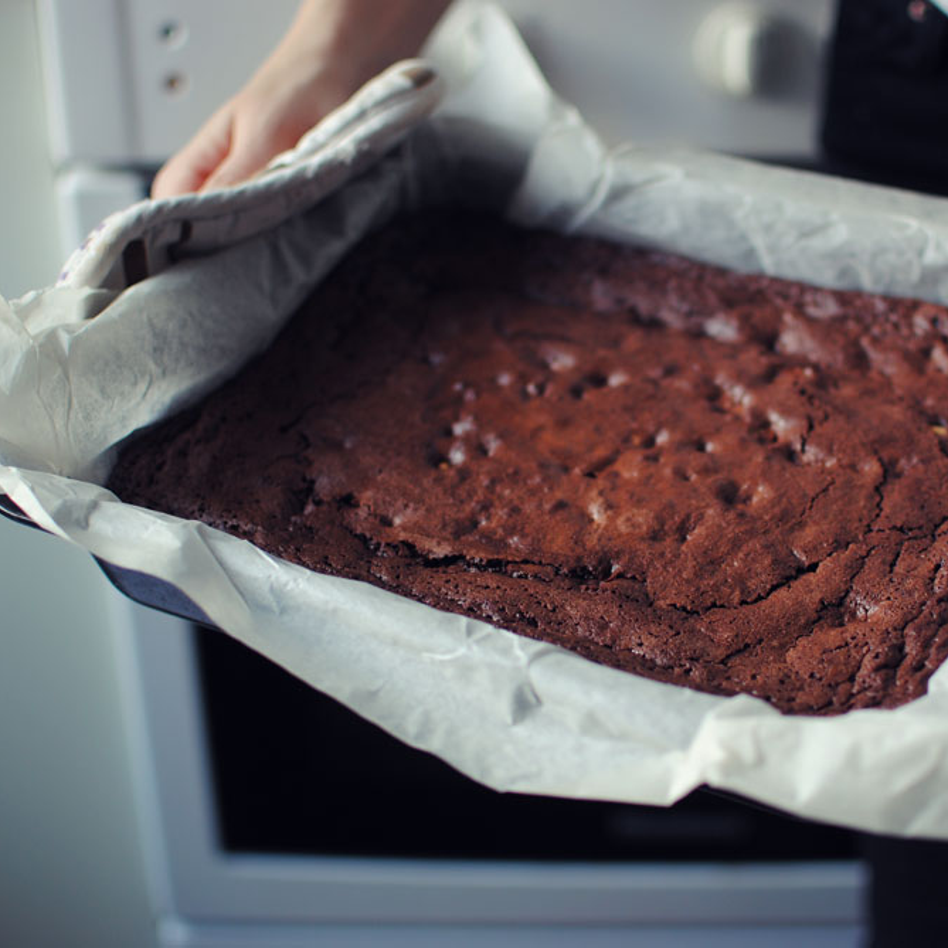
The direct distance between the oven window glass located at 432,804 and the chocolate cake located at 641,456 works out to thirty-nine centimetres.
The camera depth at the chocolate cake located at 641,456 is fifty-one centimetres.
From where the picture was taken, the metal baking tin located at 122,576 is about forty-five centimetres away.
The oven window glass located at 432,804 appears at a camera distance of eighty-five centimetres.
